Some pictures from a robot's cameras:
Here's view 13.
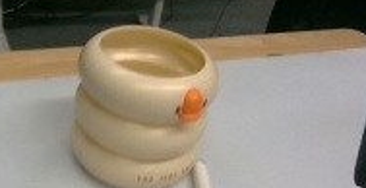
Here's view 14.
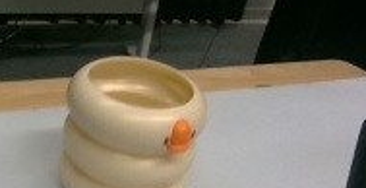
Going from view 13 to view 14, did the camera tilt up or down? up
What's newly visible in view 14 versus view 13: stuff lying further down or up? up
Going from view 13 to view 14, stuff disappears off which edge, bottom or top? bottom
